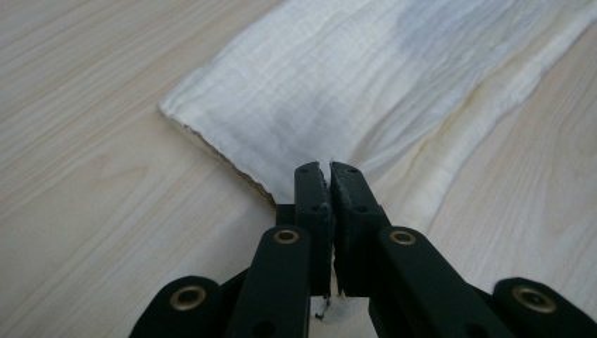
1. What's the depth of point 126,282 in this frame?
0.129 m
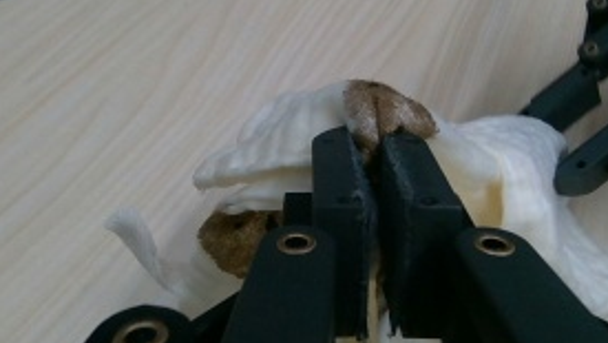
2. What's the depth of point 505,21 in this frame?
0.308 m
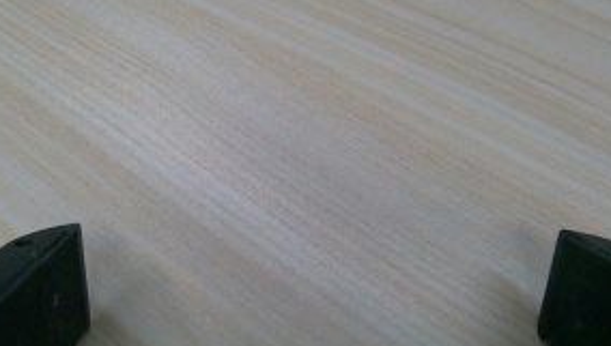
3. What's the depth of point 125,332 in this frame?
0.091 m
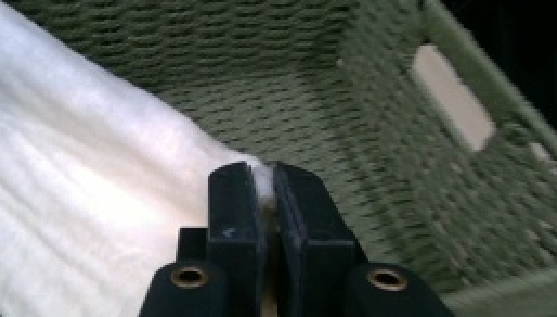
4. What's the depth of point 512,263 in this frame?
0.265 m
